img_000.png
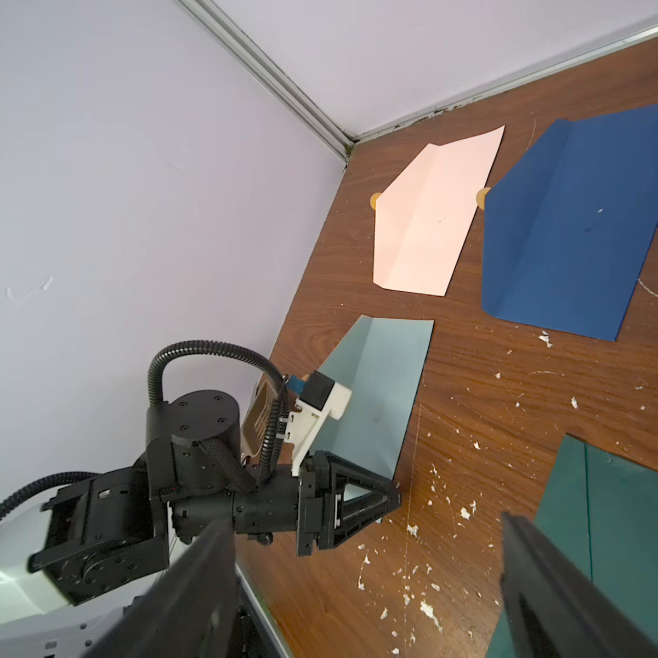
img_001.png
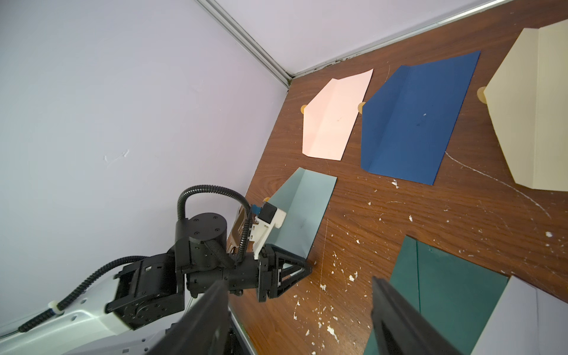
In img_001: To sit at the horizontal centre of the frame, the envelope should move left.
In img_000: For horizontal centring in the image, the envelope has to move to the left.
